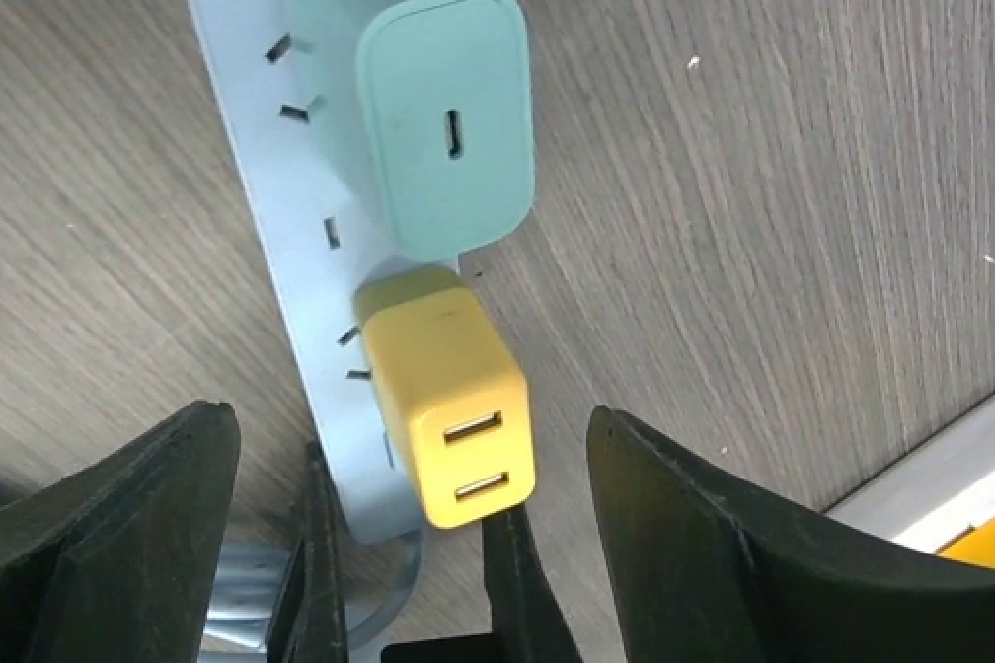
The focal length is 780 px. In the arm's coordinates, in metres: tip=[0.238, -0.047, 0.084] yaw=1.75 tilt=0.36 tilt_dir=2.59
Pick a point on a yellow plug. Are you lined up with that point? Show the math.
Yellow plug: pixel (449, 381)
Where the gripper would land: (406, 415)
Error right in the image ~ 0.008 m
Error up in the image ~ 0.007 m
Image right, in the arm's axes = (cos(yaw), sin(yaw)) = (cos(1.75), sin(1.75)) = (-0.178, 0.984)
Image up, in the arm's axes = (-sin(yaw), cos(yaw)) = (-0.984, -0.178)
Move = error right * image right + error up * image up = 0.008 * (-0.178, 0.984) + 0.007 * (-0.984, -0.178) = (-0.008, 0.007) m
New position = tip + move = (0.238, -0.047) + (-0.008, 0.007) = (0.230, -0.040) m
Distance to move = sqrt((-0.008)**2 + 0.007**2) = 0.011 m
Lined up (within 0.02 m)? 0.011 < 0.02, so yes
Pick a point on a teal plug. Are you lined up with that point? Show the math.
Teal plug: pixel (413, 48)
Where the gripper would land: (406, 415)
Error right in the image ~ 0.002 m
Error up in the image ~ 0.069 m
Image right, in the arm's axes = (cos(yaw), sin(yaw)) = (cos(1.75), sin(1.75)) = (-0.178, 0.984)
Image up, in the arm's axes = (-sin(yaw), cos(yaw)) = (-0.984, -0.178)
Move = error right * image right + error up * image up = 0.002 * (-0.178, 0.984) + 0.069 * (-0.984, -0.178) = (-0.068, -0.010) m
New position = tip + move = (0.238, -0.047) + (-0.068, -0.010) = (0.170, -0.057) m
Distance to move = sqrt((-0.068)**2 + (-0.010)**2) = 0.069 m
Lined up (within 0.02 m)? 0.069 >= 0.02, so no
